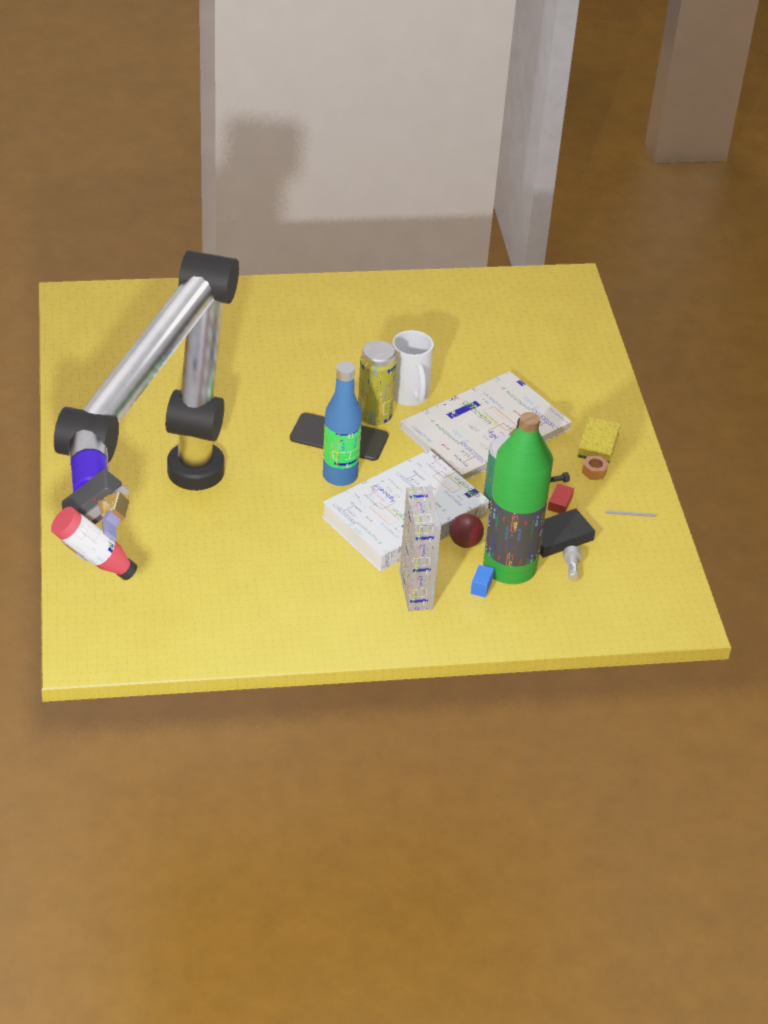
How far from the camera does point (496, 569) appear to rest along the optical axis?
3136 millimetres

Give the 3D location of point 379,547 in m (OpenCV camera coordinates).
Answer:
(-0.007, 0.057, 3.142)

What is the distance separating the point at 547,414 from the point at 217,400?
60.7 cm

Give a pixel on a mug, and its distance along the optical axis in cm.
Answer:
(412, 367), 340.2 cm

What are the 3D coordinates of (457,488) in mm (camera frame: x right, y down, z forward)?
(122, -39, 3255)

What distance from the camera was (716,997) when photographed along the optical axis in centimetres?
360.1

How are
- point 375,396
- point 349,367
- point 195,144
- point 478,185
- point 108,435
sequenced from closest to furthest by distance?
point 108,435 < point 349,367 < point 375,396 < point 478,185 < point 195,144

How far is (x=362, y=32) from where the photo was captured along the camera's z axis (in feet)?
13.62

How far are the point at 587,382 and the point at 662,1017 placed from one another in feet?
3.80

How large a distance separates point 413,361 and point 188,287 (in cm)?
48.2

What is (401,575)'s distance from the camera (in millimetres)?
3134

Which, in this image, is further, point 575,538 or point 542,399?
point 542,399

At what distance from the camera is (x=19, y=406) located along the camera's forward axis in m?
4.71

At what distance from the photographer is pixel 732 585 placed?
4393 millimetres

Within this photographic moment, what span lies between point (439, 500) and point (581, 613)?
1.017 ft

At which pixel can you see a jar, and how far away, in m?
(377,382), 3.343 m

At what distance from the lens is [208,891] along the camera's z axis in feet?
12.18

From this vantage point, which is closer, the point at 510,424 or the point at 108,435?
the point at 108,435

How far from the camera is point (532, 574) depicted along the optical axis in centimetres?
315.4
